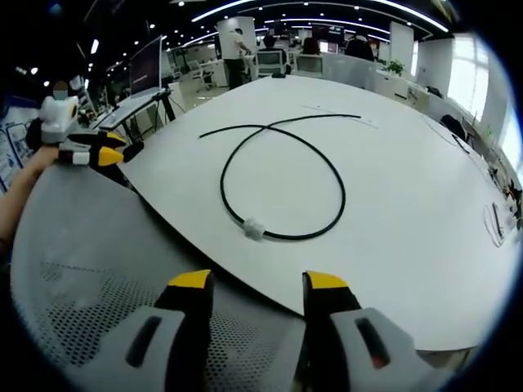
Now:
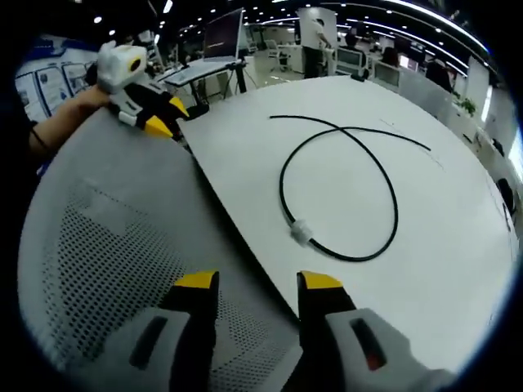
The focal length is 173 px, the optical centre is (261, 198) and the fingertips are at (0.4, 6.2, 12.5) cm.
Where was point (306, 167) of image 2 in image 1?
[243, 170]
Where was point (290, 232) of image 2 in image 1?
[244, 232]
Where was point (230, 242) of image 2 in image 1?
[195, 262]
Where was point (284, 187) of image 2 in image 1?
[226, 194]
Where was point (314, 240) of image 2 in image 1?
[268, 232]
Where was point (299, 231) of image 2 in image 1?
[251, 229]
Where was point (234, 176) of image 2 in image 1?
[178, 199]
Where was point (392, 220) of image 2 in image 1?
[339, 191]
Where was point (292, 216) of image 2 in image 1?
[240, 217]
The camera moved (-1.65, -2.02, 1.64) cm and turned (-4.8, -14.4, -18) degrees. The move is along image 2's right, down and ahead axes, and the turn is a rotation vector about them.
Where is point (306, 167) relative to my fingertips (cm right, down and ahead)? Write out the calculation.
Same point in image 1: (243, 170)
Lens distortion: too large to triangulate
Estimated depth: about 32.9 cm
Right of the camera: about 8.9 cm
Down from the camera: about -6.2 cm
Offset = (right, down, depth) - fingertips = (8.9, -6.2, 32.9) - (0.4, 6.2, 12.5) = (8.5, -12.4, 20.4) cm
Between the fingers? no
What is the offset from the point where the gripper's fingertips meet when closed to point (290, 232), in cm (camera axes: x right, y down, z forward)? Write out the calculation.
Same point in image 1: (244, 232)
Lens distortion: small
With the camera's turn undone = (244, 232) rotated by (4.8, 14.4, 18) degrees = (280, 217)
Parallax in y = 217 - 232 = -15 px
Pixels from centre = 217 - 198 = 19 px
Depth = (focal length * move down - pixels from centre * move ahead) / parallax = (173 * (-2.02) - 19 * 1.64) / (-15) = (-349.46 - 31.16) / (-15) = -380.62 / (-15) = 25.4 cm
Right of the camera = (x - centre x) * depth / focal length = (290 - 261) * 25.4 / 173 = 4.3 cm
Down from the camera = (y - centre y) * depth / focal length = (232 - 198) * 25.4 / 173 = 5.0 cm
Offset = (right, down, depth) - fingertips = (4.3, 5.0, 25.4) - (0.4, 6.2, 12.5) = (3.9, -1.2, 12.9) cm
Between the fingers? no
